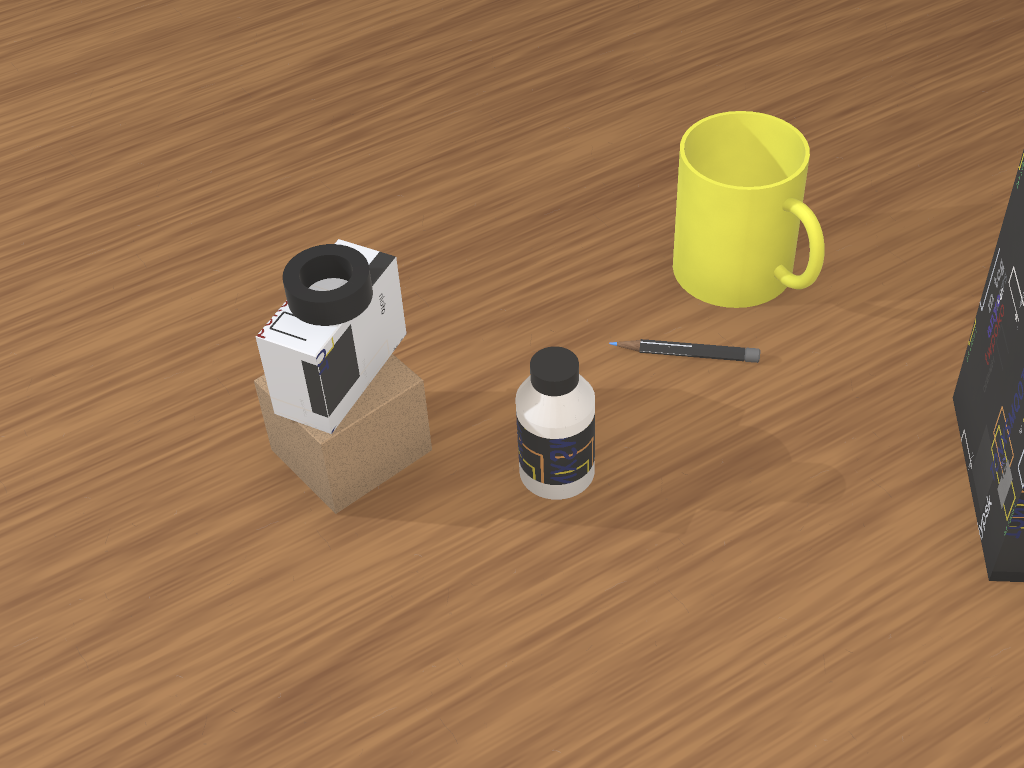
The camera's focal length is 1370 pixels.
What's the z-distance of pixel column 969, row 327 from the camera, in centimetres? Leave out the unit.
98.7
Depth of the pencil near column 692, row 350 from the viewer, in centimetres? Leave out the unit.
97.0
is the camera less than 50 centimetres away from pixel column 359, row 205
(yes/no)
no
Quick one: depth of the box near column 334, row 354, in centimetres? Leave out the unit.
81.7
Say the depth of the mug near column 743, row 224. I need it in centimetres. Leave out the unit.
95.2
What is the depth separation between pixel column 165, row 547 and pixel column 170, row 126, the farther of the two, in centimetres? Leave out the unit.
31.3
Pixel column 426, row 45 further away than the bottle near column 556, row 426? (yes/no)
yes
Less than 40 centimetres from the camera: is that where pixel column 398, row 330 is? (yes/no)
no
